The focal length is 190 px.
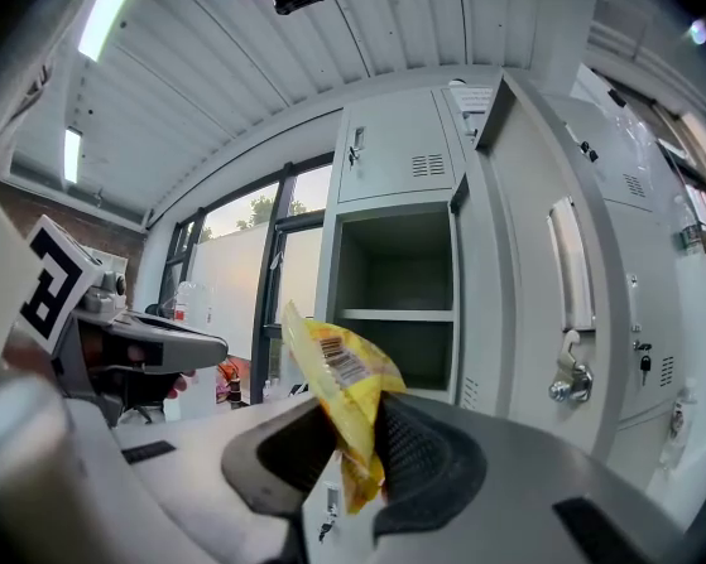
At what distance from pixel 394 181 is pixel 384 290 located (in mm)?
447

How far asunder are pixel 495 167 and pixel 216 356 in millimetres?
370

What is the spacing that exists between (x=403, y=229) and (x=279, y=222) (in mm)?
1314

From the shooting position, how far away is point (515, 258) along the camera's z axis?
0.509 feet

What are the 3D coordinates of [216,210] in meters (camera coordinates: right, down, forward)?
(-1.859, -0.996, 2.231)

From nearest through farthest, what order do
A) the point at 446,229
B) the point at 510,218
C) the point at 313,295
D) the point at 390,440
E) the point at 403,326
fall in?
the point at 390,440 < the point at 510,218 < the point at 446,229 < the point at 403,326 < the point at 313,295

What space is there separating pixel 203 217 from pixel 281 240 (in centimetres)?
191.1

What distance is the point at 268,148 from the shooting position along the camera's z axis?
1.537 metres

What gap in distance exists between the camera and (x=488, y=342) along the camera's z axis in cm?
17.6

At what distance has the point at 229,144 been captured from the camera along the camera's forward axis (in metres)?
1.635

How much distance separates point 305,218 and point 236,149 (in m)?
1.185

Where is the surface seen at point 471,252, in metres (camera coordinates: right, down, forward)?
(0.181, -0.046, 0.262)

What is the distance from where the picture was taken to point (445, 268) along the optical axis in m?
0.659

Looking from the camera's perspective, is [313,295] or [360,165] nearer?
[360,165]

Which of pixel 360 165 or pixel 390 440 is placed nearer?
pixel 390 440

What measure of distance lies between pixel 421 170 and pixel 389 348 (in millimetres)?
595

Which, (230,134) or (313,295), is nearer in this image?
(313,295)

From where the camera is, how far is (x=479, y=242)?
21.1cm

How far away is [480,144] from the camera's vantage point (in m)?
0.190

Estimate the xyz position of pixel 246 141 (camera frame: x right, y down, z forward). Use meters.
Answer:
(-1.019, -1.351, 1.483)

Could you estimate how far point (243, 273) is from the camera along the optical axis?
1.639m

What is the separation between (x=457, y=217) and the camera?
32.0 centimetres

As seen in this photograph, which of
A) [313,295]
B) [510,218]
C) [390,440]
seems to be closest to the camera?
[390,440]
